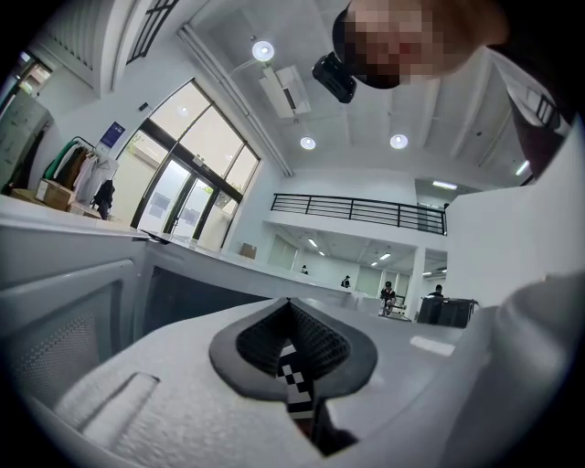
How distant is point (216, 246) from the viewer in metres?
3.788

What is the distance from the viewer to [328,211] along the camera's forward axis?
426.5 cm

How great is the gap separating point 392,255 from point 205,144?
21.525ft

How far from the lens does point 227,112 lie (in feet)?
9.884

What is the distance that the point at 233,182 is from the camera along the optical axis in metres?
3.945

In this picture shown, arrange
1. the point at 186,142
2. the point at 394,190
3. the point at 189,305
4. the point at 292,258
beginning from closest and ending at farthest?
the point at 189,305 < the point at 186,142 < the point at 394,190 < the point at 292,258

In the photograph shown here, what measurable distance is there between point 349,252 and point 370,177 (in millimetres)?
2857

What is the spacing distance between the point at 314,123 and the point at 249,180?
2.859m

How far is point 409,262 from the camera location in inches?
157.81

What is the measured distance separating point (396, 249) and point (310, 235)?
2.860m

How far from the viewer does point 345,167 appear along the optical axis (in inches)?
176.40

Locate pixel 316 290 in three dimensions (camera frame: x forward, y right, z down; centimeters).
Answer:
(21.1, 4.2, 9.3)

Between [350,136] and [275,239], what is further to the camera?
[275,239]

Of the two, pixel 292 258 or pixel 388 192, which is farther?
pixel 292 258

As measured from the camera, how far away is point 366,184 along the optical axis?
13.043 ft

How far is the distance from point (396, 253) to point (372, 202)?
1854 millimetres

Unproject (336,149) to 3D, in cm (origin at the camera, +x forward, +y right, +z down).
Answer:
(439.4, 167.2, -302.2)

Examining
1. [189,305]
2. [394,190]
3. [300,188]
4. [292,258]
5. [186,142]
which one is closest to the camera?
[189,305]

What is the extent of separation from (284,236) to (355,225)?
283.1cm

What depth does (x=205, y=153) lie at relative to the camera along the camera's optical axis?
298.8cm

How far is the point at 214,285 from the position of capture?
152 mm

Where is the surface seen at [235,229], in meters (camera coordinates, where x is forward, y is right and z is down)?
(3.913, -1.627, -0.093)

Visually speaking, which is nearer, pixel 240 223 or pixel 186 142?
pixel 186 142
